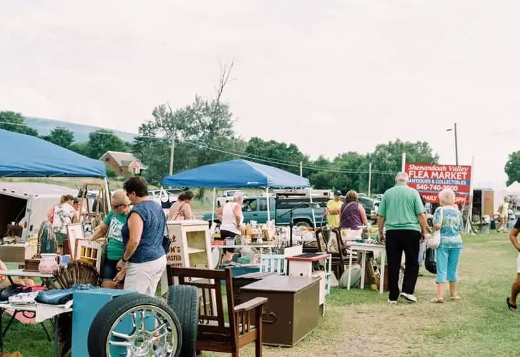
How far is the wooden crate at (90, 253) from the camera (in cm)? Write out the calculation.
Opposite edges: (98, 241), (98, 272)
Real size ≈ 29.1 cm
Apparent size = 272 - 241 = 31 px
Focal length ≈ 650 px
Distance = focal length × real size / apparent size = 650 × 29.1 / 31 = 610.2 cm
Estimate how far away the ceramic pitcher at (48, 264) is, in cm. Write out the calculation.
Opposite edges: (48, 253), (48, 273)
Real size ≈ 17.3 cm
Apparent size = 273 - 253 = 20 px
Distance = focal length × real size / apparent size = 650 × 17.3 / 20 = 562.2 cm
